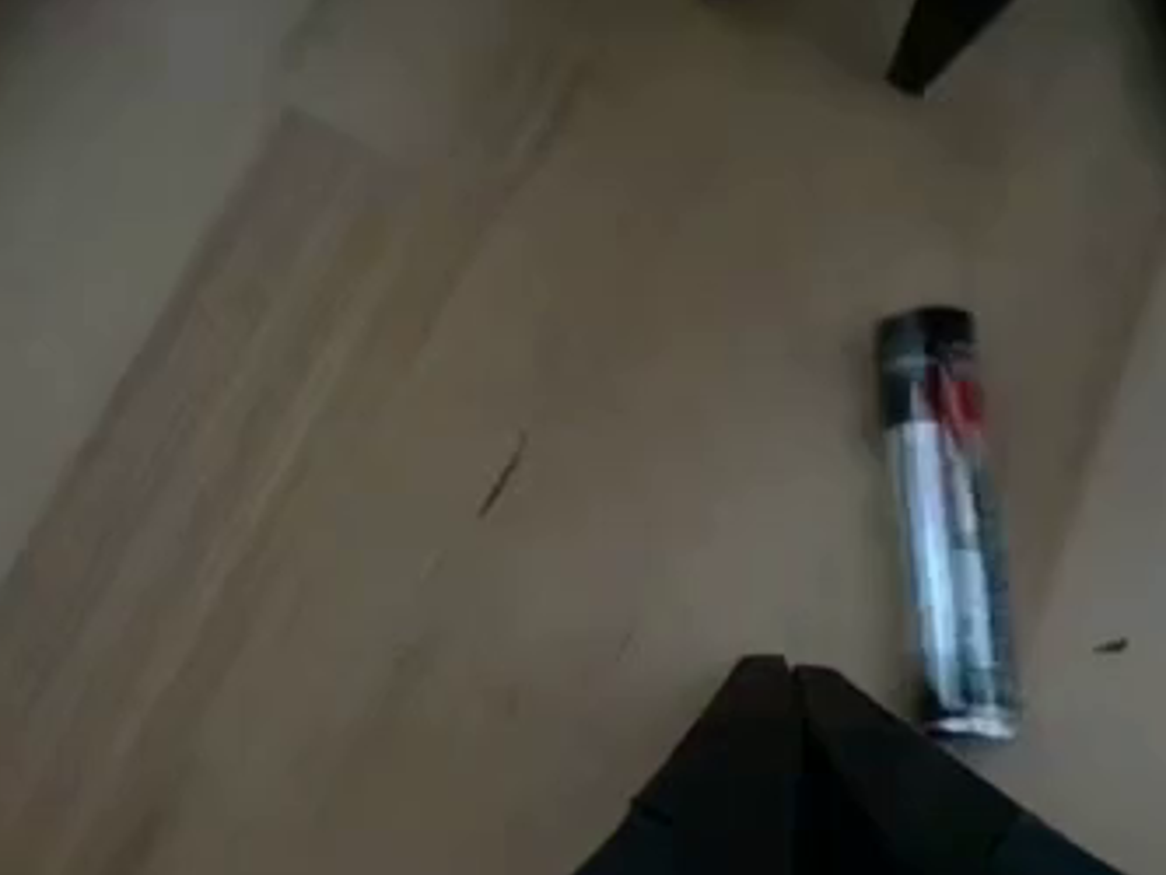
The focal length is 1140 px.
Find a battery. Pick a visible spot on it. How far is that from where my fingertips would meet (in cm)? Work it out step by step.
Where the fingertips would meet: at (785, 719), depth ≈ 11.0 cm
Battery: at (926, 337), depth ≈ 10.8 cm
Forward = object depth - fingertip depth = 10.8 - 11.0 = -0.2 cm
Right of the fingertips ≈ 1.3 cm
Down from the fingertips ≈ -3.7 cm
Straight-line distance = √(forward² + right² + down²) = √((-0.2)² + 1.3² + (-3.7)²) = 3.9 cm
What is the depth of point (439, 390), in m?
0.10
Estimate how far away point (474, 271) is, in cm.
10.6
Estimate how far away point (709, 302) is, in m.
0.11
